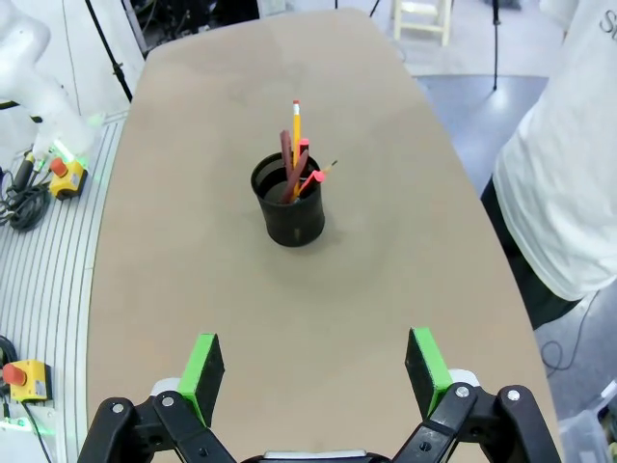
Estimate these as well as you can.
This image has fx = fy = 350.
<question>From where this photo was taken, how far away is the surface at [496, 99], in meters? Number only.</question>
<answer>1.976</answer>
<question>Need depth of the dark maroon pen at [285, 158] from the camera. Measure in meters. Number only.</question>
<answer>0.412</answer>
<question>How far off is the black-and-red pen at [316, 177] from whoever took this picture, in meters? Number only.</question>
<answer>0.371</answer>
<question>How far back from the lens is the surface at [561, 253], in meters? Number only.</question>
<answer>0.475</answer>
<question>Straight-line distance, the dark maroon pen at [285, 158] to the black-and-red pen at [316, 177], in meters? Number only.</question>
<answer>0.062</answer>
